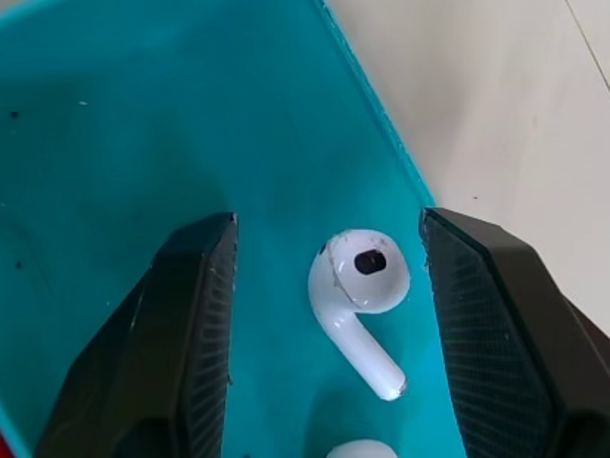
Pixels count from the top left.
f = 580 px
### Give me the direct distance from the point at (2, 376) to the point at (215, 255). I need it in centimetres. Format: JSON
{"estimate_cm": 3.1}

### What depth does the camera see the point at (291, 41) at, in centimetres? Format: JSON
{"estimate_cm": 11.3}

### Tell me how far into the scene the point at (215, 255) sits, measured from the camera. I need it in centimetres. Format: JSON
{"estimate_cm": 8.1}

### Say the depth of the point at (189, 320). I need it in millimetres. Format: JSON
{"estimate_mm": 67}

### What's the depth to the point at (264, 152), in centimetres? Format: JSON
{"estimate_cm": 11.2}

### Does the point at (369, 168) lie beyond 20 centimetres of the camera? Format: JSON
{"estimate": false}

